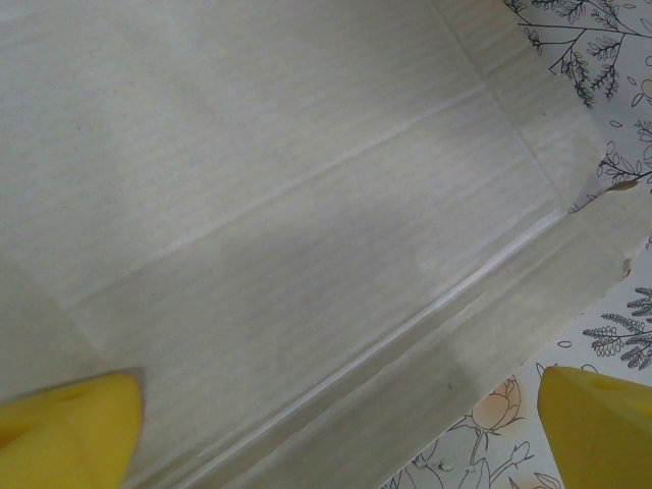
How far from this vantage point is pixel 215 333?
0.104 metres

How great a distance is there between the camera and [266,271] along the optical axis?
0.110 metres

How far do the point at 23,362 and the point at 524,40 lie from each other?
0.626 ft

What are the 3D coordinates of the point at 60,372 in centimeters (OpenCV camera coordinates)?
(-6.4, 3.0, 9.4)

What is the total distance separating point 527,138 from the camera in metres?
0.142

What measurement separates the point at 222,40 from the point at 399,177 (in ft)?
0.227

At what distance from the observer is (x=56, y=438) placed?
0.068 meters

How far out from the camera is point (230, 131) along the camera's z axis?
0.116 meters

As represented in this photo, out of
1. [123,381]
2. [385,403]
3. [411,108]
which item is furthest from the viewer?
[411,108]

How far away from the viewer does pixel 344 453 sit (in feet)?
0.345

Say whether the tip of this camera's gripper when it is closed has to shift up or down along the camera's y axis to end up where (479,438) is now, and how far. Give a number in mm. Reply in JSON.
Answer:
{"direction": "down", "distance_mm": 22}

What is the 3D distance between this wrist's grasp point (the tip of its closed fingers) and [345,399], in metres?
0.017

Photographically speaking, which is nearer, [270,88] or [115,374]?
[115,374]

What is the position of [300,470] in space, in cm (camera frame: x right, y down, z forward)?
(-0.8, 5.8, 10.2)

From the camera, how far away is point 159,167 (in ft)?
0.356

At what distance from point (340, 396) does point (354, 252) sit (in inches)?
1.60

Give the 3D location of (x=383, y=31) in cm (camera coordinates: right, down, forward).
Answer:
(1.9, -7.4, 13.6)

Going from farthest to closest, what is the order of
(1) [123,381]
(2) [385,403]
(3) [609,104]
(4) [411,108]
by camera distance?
1. (3) [609,104]
2. (4) [411,108]
3. (2) [385,403]
4. (1) [123,381]

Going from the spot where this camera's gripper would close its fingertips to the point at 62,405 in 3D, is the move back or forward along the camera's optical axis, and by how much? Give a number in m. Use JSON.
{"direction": "back", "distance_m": 0.018}

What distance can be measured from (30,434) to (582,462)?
0.103m

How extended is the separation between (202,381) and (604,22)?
205mm

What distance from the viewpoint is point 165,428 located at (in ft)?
0.316

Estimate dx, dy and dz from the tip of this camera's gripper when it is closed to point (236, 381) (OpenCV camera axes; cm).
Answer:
(-2.6, 0.1, 0.9)

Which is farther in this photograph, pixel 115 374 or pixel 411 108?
pixel 411 108

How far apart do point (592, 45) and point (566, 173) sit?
0.061 meters

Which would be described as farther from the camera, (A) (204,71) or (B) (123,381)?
(A) (204,71)

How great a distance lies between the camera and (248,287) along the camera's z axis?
0.354 ft
